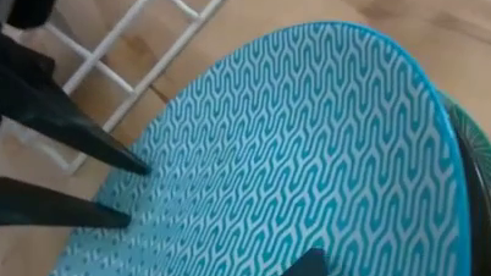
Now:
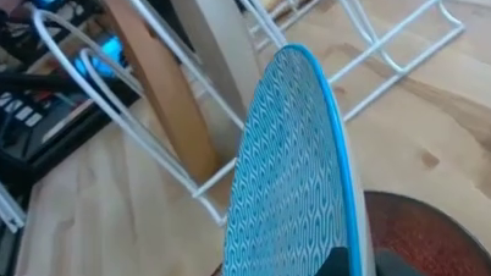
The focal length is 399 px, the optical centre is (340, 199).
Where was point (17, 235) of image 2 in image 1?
out of view
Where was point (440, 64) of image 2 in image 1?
out of view
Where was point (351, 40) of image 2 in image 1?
out of view
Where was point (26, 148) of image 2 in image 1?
out of view
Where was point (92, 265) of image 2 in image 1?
out of view
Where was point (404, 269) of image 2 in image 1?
on the gripper
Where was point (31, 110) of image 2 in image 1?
out of view
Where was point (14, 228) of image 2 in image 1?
out of view
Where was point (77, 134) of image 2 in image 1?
out of view
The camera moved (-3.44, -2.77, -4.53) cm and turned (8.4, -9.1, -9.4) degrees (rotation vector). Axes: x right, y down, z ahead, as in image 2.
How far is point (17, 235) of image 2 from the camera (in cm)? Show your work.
Same point in image 1: out of view, so can't triangulate
Depth by eye ≈ 57.3 cm
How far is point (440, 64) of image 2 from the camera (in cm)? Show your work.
Same point in image 1: out of view, so can't triangulate
Depth by eye ≈ 34.2 cm
